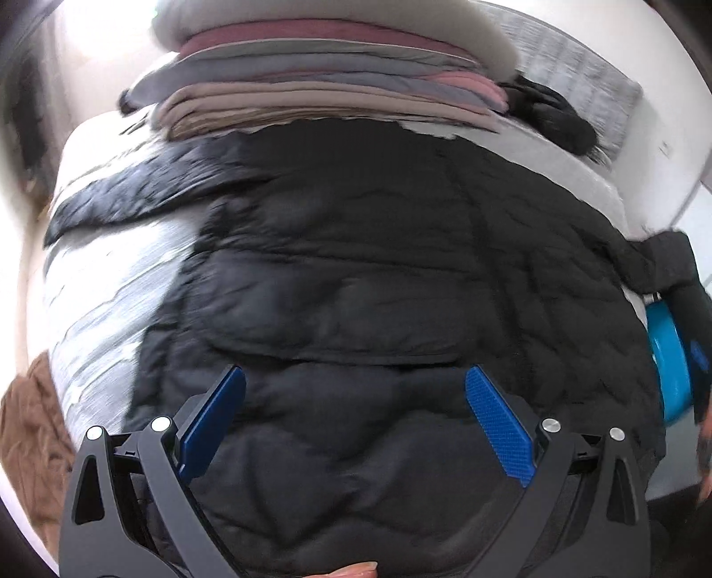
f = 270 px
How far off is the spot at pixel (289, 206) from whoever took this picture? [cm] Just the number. 25.2
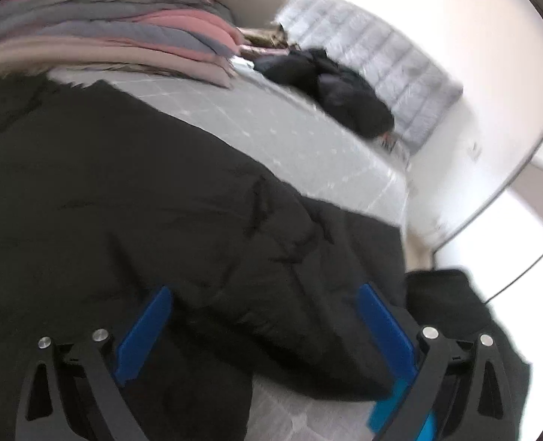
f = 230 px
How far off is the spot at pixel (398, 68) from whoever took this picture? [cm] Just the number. 99.2
